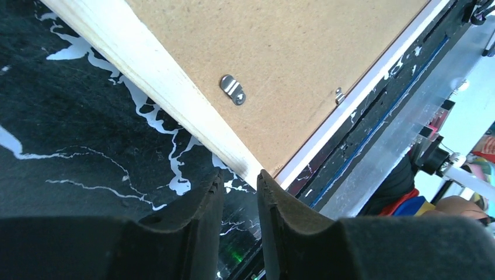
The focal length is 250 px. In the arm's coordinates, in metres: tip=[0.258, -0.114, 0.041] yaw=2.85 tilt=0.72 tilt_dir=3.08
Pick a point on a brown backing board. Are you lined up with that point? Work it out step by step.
Brown backing board: pixel (297, 48)
Where the gripper would land if it went straight down: (237, 170)
Offset right in the picture ≈ 0.054 m
Offset up in the picture ≈ 0.057 m
Picture right, in the arm's axes = (cos(yaw), sin(yaw)) = (cos(2.85), sin(2.85)) = (-0.958, 0.287)
Picture up, in the arm's axes = (-sin(yaw), cos(yaw)) = (-0.287, -0.958)
Move = offset right × picture right + offset up × picture up = 0.054 × (-0.958, 0.287) + 0.057 × (-0.287, -0.958) = (-0.068, -0.039) m
Target = tip + move = (0.258, -0.114) + (-0.068, -0.039) = (0.190, -0.153) m
Length of the move = √((-0.068)² + (-0.039)²) = 0.078 m
Lined up (within 0.02 m)? 0.078 ≥ 0.02, so no
